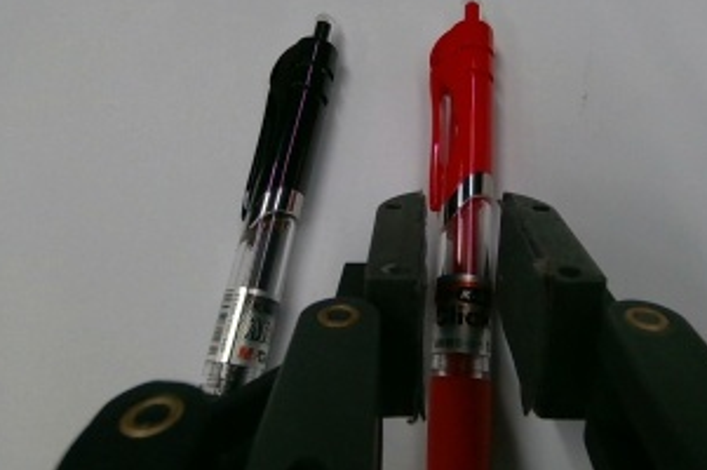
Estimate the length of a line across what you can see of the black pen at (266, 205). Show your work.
Physical size ≈ 1.3 cm
Opposite edges: (244, 200), (299, 213)
Size in pixels = √((299 − 244)² + (213 − 200)²) = 57 px
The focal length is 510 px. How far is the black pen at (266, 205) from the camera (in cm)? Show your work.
Distance from the camera = focal length × physical size ÷ size in pixels = 510 × 1.3 ÷ 57 = 11.6 cm
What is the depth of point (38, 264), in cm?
12.7
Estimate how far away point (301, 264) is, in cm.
11.9
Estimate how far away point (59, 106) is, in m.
0.15
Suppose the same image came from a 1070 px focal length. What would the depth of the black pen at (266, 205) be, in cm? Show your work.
Distance from the camera = focal length × physical size ÷ size in pixels = 1070 × 1.3 ÷ 57 = 24.4 cm
